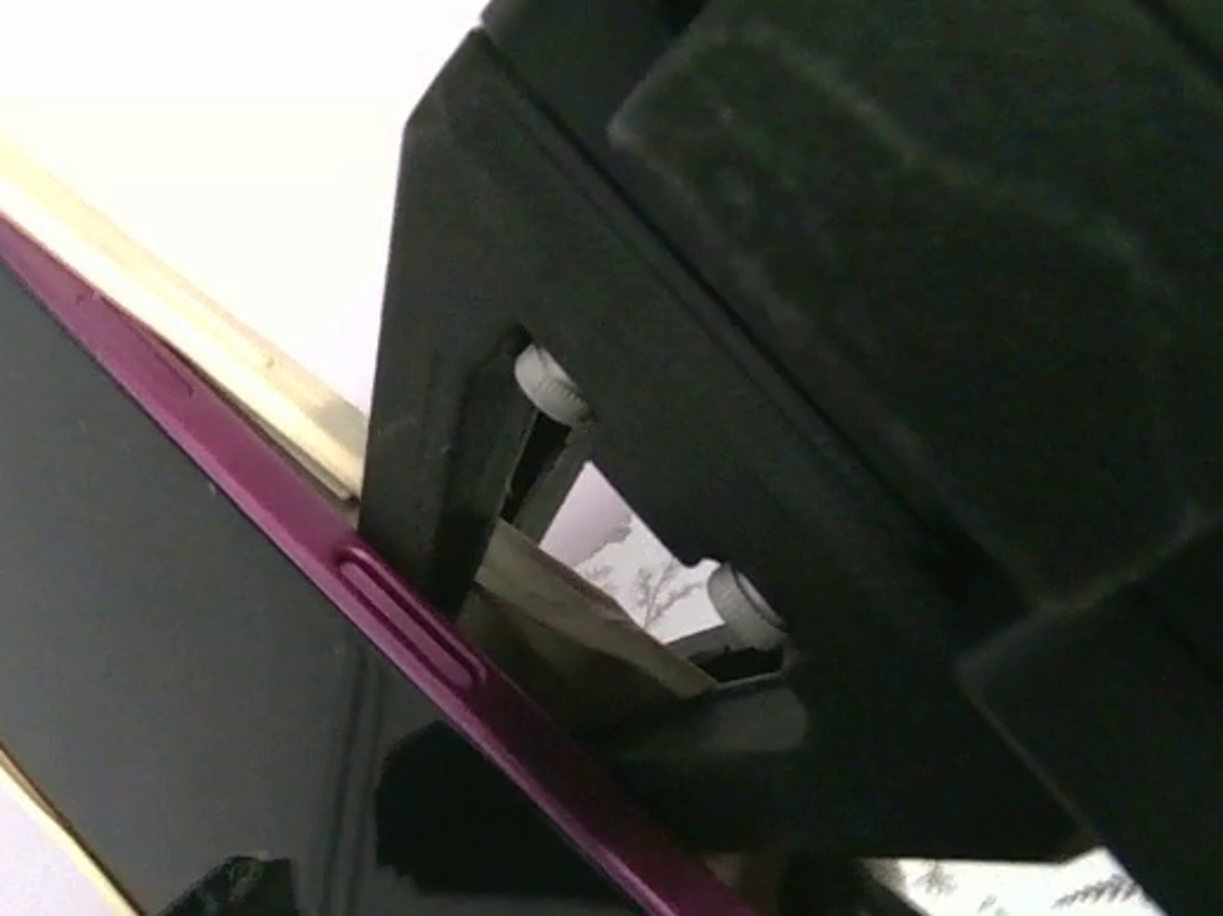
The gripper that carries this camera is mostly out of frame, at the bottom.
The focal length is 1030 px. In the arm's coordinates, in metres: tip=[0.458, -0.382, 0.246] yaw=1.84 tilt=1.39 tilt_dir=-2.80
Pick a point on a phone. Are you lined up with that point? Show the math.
Phone: pixel (194, 659)
Spot straight below the gripper: (533, 910)
Offset right in the image ≈ -0.026 m
Offset up in the image ≈ 0.020 m
Image right, in the arm's axes = (cos(yaw), sin(yaw)) = (cos(1.84), sin(1.84)) = (-0.266, 0.964)
Image up, in the arm's axes = (-sin(yaw), cos(yaw)) = (-0.964, -0.266)
Move = offset right * image right + offset up * image up = -0.026 * (-0.266, 0.964) + 0.020 * (-0.964, -0.266) = (-0.012, -0.030) m
New position = tip + move = (0.458, -0.382) + (-0.012, -0.030) = (0.446, -0.412) m
Distance to move = sqrt((-0.012)^2 + (-0.030)^2) = 0.032 m
Lined up (within 0.02 m)? 0.032 >= 0.02, so no
